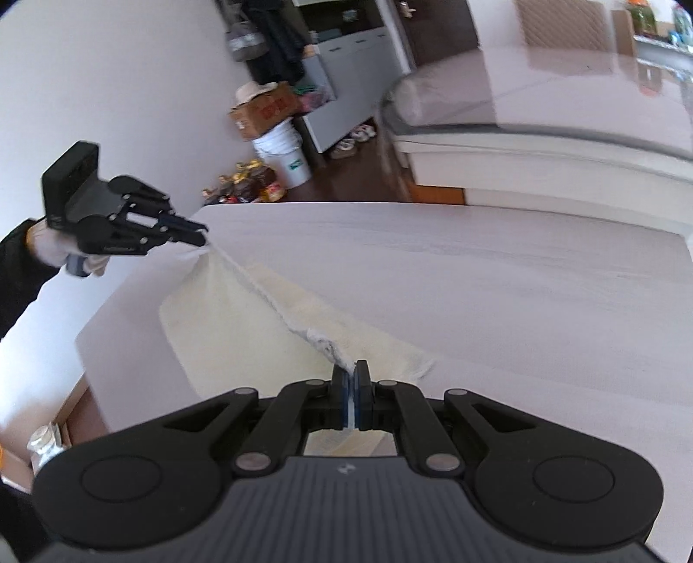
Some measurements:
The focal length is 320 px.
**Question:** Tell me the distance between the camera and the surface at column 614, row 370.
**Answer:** Around 152 millimetres.

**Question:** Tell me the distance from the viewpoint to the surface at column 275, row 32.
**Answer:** Around 1735 millimetres.

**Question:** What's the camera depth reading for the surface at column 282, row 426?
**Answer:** Around 70 millimetres.

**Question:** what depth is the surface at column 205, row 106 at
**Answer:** Around 1741 millimetres.

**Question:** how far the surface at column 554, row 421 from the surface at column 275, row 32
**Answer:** Around 2621 millimetres.

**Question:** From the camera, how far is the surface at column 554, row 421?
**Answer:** Around 151 millimetres.

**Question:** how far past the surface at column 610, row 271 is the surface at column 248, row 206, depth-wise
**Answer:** Around 341 millimetres.

